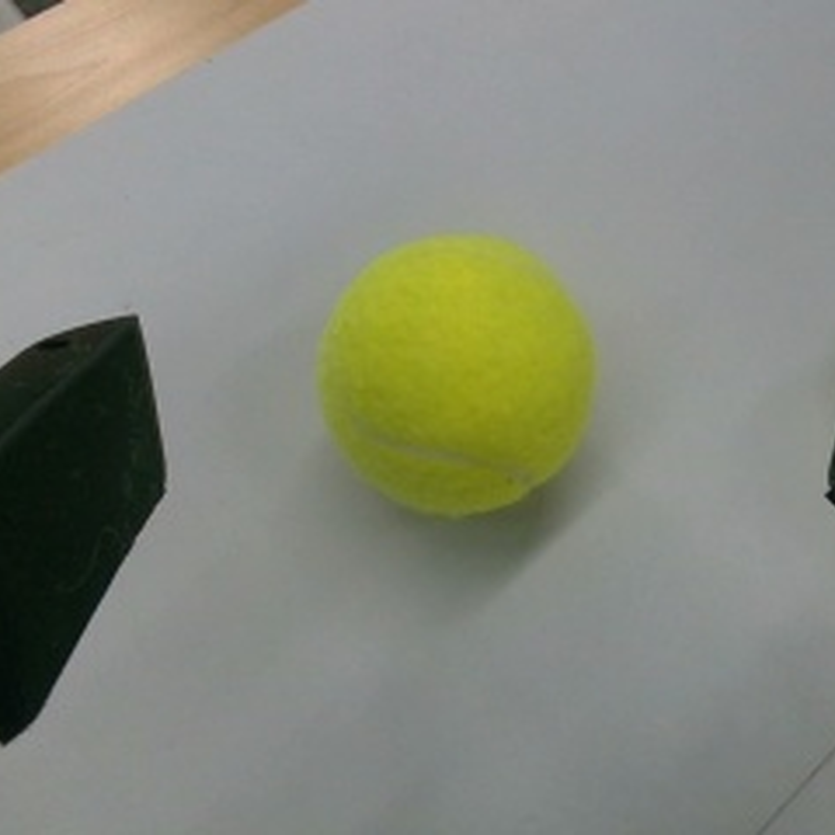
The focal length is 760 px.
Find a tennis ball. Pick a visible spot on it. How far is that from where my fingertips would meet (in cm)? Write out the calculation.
Where the fingertips would meet: pixel (481, 385), depth ≈ 10.8 cm
Tennis ball: pixel (457, 360), depth ≈ 15.3 cm
Forward = object depth - fingertip depth = 15.3 - 10.8 = 4.5 cm
Right of the fingertips ≈ -0.3 cm
Down from the fingertips ≈ -0.7 cm
Distance = √(forward² + right² + down²) = √(4.5² + (-0.3)² + (-0.7)²) = 4.6 cm
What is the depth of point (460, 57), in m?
0.28
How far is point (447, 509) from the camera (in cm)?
17.4
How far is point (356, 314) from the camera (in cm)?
16.5
